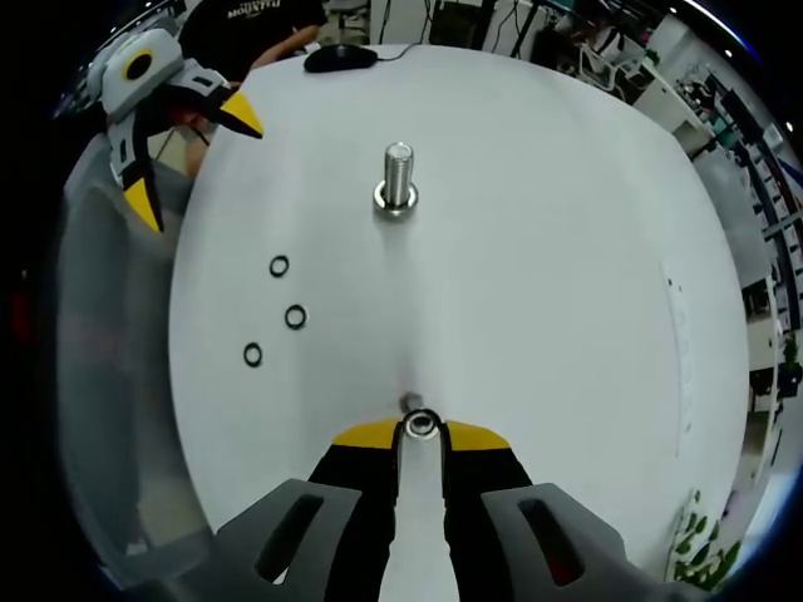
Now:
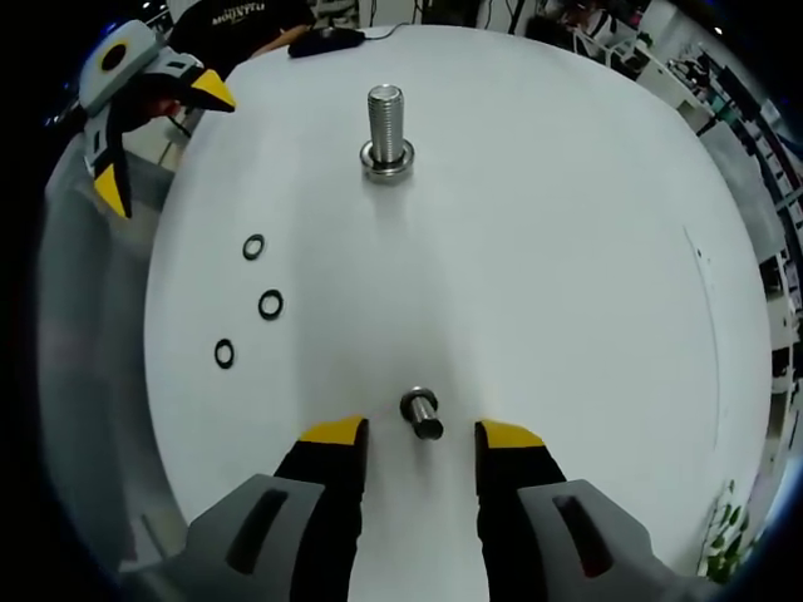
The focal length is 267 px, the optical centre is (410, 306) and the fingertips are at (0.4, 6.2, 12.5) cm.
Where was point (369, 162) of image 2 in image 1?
[380, 202]
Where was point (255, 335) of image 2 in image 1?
[280, 341]
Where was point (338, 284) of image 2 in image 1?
[351, 304]
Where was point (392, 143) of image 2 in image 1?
[400, 190]
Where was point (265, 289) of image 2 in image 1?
[290, 303]
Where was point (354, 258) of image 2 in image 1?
[365, 284]
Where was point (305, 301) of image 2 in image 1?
[322, 316]
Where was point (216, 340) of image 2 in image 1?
[245, 343]
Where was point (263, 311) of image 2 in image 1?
[289, 322]
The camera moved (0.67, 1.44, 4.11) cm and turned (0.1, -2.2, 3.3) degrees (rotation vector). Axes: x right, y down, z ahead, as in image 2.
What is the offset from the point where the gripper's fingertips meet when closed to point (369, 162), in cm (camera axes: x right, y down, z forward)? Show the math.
Same point in image 1: (380, 202)
Lens distortion: too large to triangulate
Depth ≈ 15.3 cm
Right of the camera ≈ -2.7 cm
Down from the camera ≈ -9.3 cm
From the fingertips = (right, down, depth) − fingertips = (-2.7, -9.3, 15.3) − (0.4, 6.2, 12.5) = (-3.1, -15.5, 2.8) cm
Is that point where the fingertips would close? no
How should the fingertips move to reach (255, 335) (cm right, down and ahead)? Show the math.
Same point in image 1: (280, 341)
Lens distortion: too large to triangulate
Depth ≈ 14.2 cm
Right of the camera ≈ -9.5 cm
Down from the camera ≈ 1.8 cm
From the fingertips = (right, down, depth) − fingertips = (-9.5, 1.8, 14.2) − (0.4, 6.2, 12.5) = (-9.9, -4.4, 1.7) cm
Is that point where the fingertips would close? no
